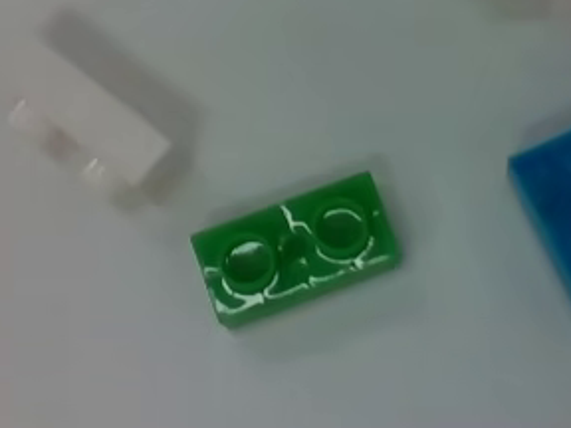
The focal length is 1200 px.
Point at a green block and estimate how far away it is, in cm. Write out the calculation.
Pixel: (286, 254)
Endpoints: (207, 284), (387, 217)
Size in the image = √((387 − 207)² + (284 − 217)²) = 192 px
Physical size ≈ 3.1 cm
Distance from the camera = focal length × physical size ÷ size in the image = 1200 × 3.1 ÷ 192 = 19.4 cm
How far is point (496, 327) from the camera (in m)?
0.200
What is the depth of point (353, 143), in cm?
20.7
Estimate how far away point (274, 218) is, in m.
0.193
